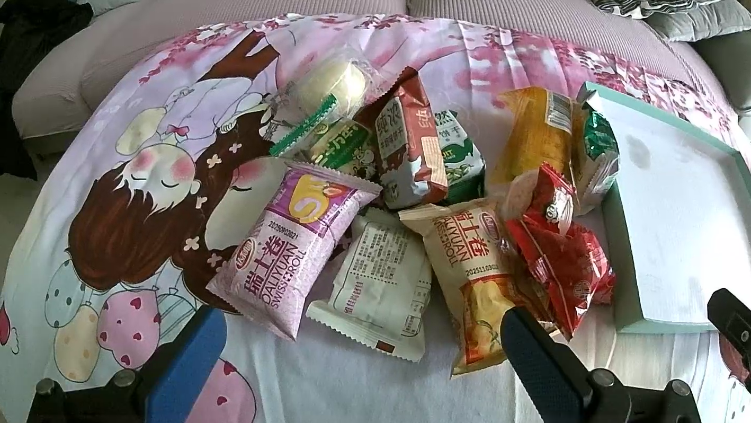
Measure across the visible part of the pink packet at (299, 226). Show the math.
Physical size ~ 10.1 cm
Endpoints: (247, 317), (332, 170)
Size in pixels = sqrt((332 - 247)**2 + (317 - 170)**2) = 170 px
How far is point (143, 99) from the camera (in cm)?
30.5
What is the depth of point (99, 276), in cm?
19.3
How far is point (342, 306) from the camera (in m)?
0.166
